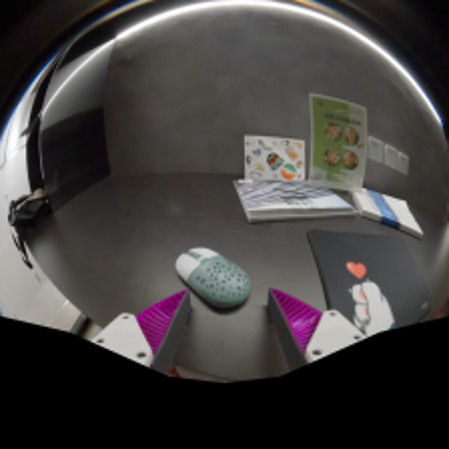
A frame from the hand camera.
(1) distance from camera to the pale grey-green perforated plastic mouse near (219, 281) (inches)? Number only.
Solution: 7.4
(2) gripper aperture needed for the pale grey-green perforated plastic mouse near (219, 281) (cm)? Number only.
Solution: 5.4
